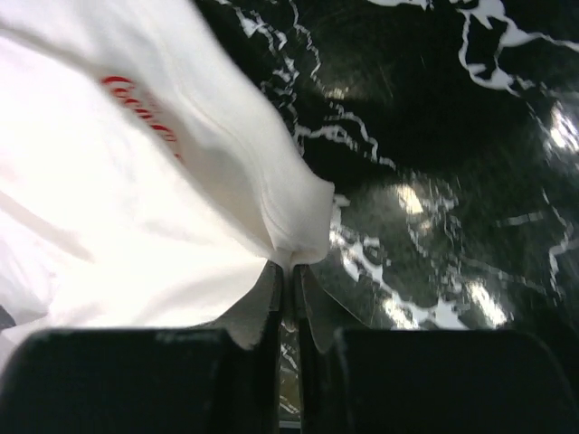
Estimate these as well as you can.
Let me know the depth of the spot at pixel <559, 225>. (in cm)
12.9cm

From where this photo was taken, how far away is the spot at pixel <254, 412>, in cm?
6.5cm

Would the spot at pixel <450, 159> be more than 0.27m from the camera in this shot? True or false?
false

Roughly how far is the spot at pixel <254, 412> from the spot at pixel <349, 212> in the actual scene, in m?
0.112m

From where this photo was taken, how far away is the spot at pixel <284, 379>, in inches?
11.8in

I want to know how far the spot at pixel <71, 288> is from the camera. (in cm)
26.6cm

